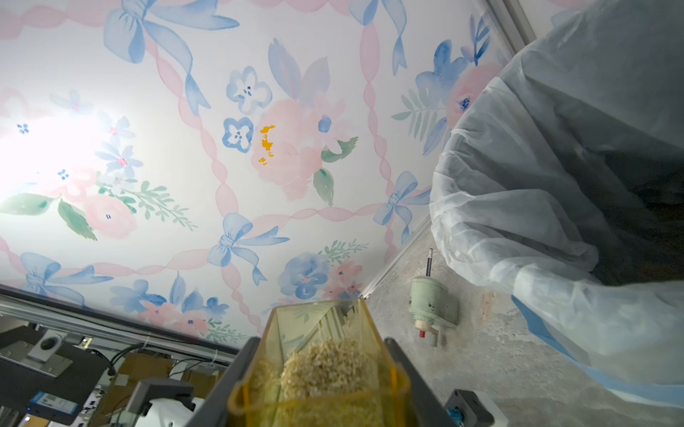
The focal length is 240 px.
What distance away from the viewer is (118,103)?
0.38 m

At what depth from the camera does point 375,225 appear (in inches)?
24.77

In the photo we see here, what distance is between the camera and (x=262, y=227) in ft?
1.80

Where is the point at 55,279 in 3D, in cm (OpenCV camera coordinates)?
(-57.8, 13.2, 50.9)

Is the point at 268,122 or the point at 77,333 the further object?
the point at 77,333

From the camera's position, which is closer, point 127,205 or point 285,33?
point 285,33

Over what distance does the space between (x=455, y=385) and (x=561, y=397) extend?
0.437 feet

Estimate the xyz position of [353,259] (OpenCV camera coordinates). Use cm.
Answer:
(7.2, 11.7, 66.1)

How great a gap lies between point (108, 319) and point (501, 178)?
82.2cm

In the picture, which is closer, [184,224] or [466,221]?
[466,221]

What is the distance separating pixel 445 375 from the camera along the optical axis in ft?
1.34

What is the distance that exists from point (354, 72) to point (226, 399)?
0.50 m

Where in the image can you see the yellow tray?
[310,321]

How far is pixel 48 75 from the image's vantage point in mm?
350

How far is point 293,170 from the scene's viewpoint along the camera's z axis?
50.8cm

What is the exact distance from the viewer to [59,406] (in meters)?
0.43

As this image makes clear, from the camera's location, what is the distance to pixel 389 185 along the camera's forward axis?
585mm

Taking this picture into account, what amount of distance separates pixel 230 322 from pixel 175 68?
57.7cm
